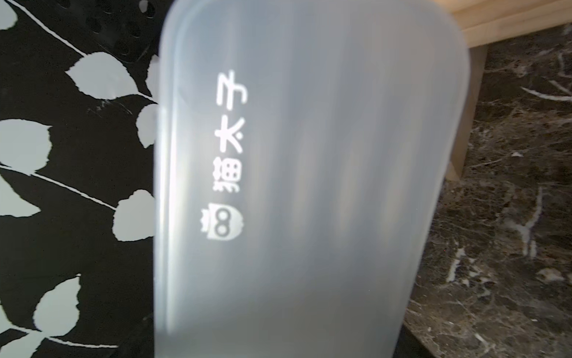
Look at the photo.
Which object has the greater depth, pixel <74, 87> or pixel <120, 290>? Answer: Pixel <120, 290>.
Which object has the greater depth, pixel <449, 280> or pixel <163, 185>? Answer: Pixel <449, 280>.
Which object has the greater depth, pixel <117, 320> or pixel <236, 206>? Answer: Pixel <117, 320>.
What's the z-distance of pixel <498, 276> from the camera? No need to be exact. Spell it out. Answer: Twenty-seven centimetres.
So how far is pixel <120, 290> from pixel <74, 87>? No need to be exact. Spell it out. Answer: Thirty-five centimetres.
